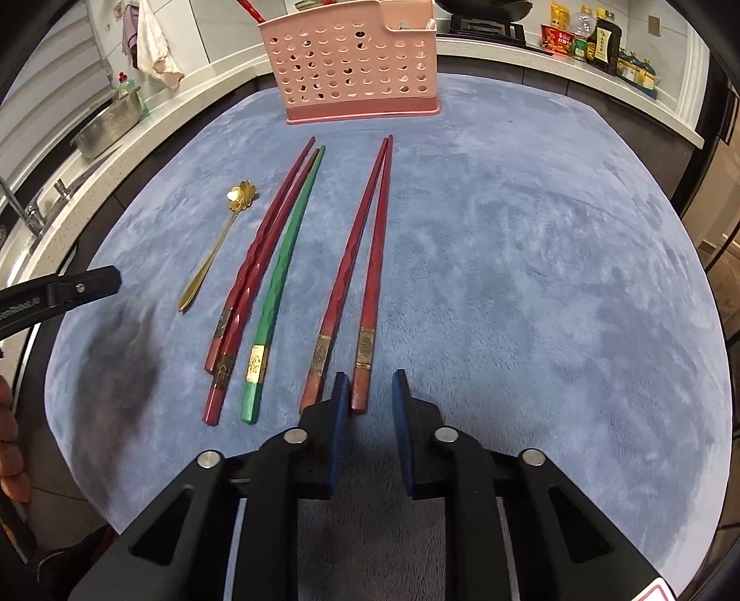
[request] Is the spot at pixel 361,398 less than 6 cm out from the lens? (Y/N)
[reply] N
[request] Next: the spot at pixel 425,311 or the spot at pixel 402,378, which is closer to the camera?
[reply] the spot at pixel 402,378
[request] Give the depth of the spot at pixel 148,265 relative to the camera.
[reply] 20 cm
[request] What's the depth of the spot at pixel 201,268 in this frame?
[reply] 18 cm
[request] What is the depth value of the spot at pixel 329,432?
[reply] 8 cm
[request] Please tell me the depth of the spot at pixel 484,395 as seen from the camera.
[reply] 12 cm
